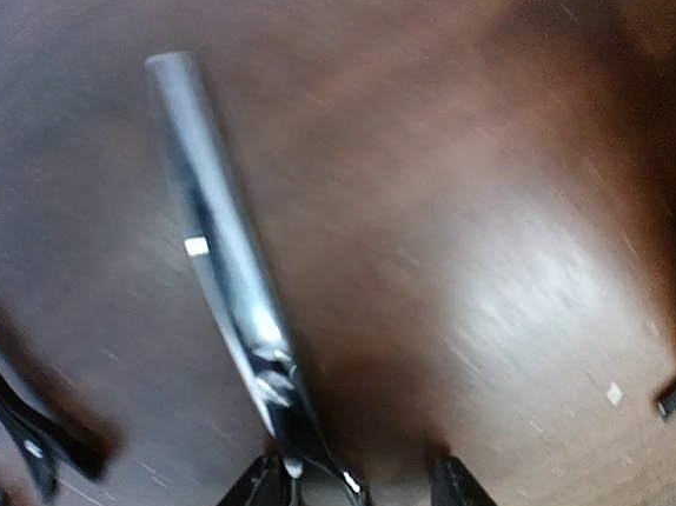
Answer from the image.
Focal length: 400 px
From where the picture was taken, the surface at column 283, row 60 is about 7.1 cm away.
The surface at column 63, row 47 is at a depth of 7.1 cm.
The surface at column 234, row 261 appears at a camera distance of 8.0 cm.
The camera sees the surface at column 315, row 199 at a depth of 7.7 cm.
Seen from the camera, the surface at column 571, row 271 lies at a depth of 7.6 cm.
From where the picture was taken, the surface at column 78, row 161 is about 7.7 cm away.
